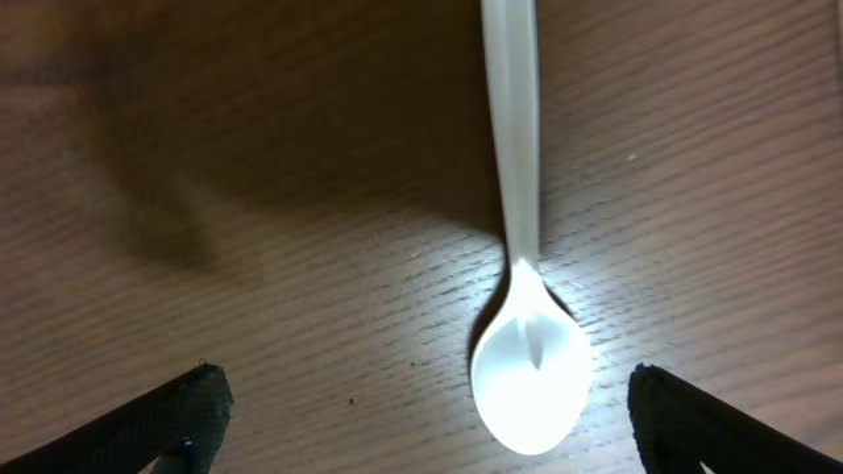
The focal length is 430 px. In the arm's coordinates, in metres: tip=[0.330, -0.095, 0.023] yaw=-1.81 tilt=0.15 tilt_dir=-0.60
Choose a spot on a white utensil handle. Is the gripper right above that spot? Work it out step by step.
White utensil handle: at (502, 25)
Where the gripper would land: (415, 313)
Offset right in the picture ~ 0.020 m
Offset up in the picture ~ 0.079 m
Picture right, in the arm's axes = (cos(yaw), sin(yaw)) = (cos(-1.81), sin(-1.81)) = (-0.237, -0.972)
Picture up, in the arm's axes = (-sin(yaw), cos(yaw)) = (0.972, -0.237)
Move = offset right * picture right + offset up * picture up = 0.020 * (-0.237, -0.972) + 0.079 * (0.972, -0.237) = (0.072, -0.038) m
Target = tip + move = (0.330, -0.095) + (0.072, -0.038) = (0.402, -0.133) m
Distance to move = sqrt(0.072**2 + (-0.038)**2) = 0.081 m
Lined up (within 0.02 m)? 0.081 >= 0.02, so no
